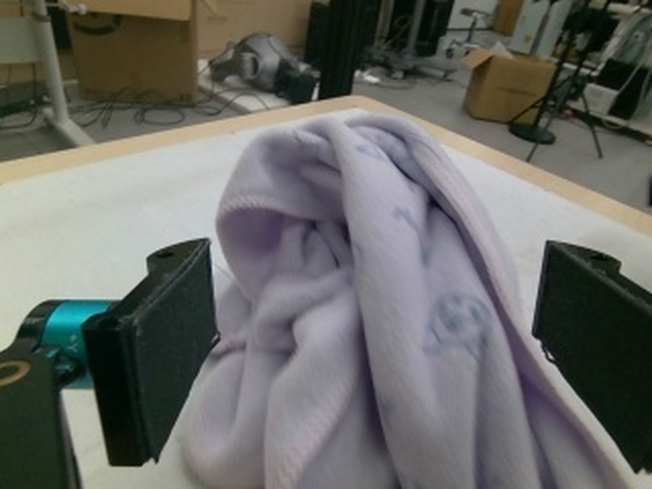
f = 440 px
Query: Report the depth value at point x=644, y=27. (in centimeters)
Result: about 287.3 cm
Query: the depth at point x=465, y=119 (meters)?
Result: about 2.671 m
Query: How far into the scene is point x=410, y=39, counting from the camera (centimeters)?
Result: about 334.4 cm
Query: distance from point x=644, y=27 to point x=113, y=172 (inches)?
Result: about 144.5 in
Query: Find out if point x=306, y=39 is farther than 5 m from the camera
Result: nope
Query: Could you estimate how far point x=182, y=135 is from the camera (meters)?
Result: about 0.460 m
